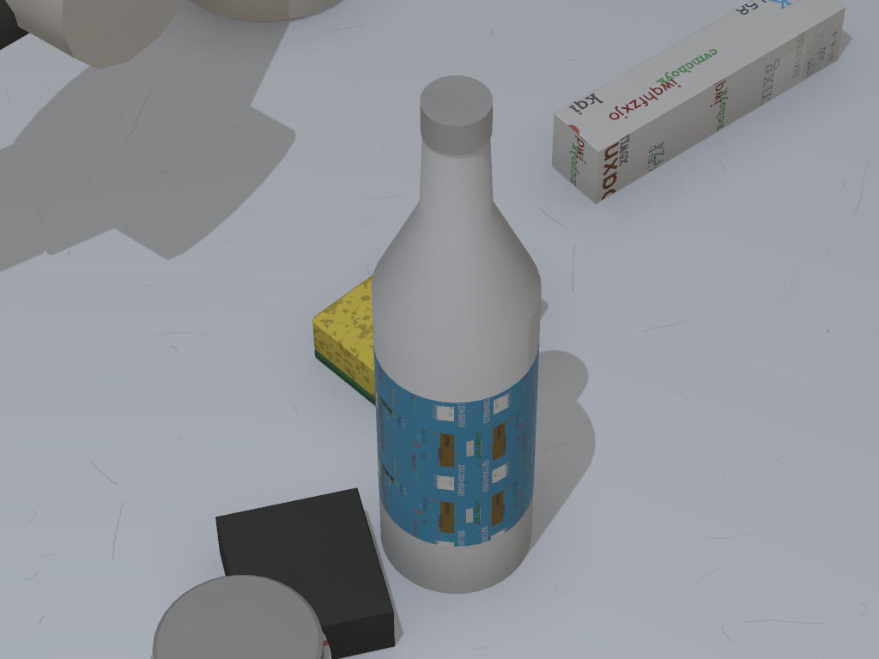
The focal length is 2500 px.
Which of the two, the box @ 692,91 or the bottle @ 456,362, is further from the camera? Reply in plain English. Between the box @ 692,91 and the bottle @ 456,362, the greater distance from the camera belongs to the box.
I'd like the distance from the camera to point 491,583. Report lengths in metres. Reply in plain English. Measured from the camera, point 491,583 is 1.23 m away.
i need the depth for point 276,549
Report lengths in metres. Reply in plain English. The range from the camera to point 276,549 is 1.21 m.
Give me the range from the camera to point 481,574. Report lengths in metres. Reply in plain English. Along the camera's viewing axis, point 481,574 is 1.22 m out.
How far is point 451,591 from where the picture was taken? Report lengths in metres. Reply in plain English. The estimated depth of point 451,591 from the camera is 1.23 m.
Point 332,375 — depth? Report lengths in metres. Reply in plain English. Point 332,375 lies at roughly 1.32 m from the camera.
